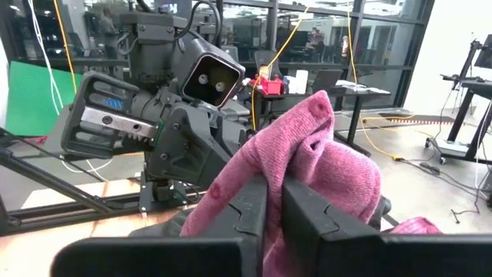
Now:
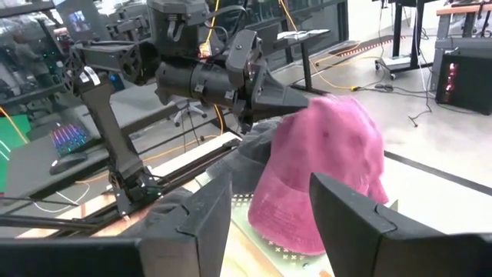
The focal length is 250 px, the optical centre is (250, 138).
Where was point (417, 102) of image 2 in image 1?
[464, 197]
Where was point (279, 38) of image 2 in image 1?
[337, 84]
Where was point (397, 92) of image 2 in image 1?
[444, 179]
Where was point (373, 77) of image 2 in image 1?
[420, 153]
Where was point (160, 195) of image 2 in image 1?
[184, 203]
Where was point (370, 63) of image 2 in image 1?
[420, 138]
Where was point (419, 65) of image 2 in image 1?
[476, 159]
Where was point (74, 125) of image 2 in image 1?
hidden
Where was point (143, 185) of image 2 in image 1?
[172, 187]
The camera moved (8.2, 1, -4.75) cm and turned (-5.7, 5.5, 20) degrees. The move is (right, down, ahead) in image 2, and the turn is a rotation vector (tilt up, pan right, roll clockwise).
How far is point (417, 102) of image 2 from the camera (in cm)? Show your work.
Same point in image 1: (464, 197)
Lens distortion: small
With the camera's turn undone = (464, 197) rotated by (5.7, -5.5, -20) degrees = (428, 102)
Parallax in x = 428 - 417 = 11 px
Pixels from centre = 428 - 250 = 178 px
Depth = (focal length × move right - pixels from centre × move ahead) / parallax = (250 × 8.2 - 178 × (-4.75)) / 11 = (2050 - (-845.5)) / 11 = 2895.5 / 11 = 263.2 cm
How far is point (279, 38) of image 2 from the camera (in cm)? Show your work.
Same point in image 1: (337, 84)
Lens distortion: small
With the camera's turn undone = (337, 84) rotated by (5.7, -5.5, -20) degrees = (286, 37)
Parallax in x = 286 - 279 = 7 px, too small to triangulate
Depth by eye ≈ 302.3 cm
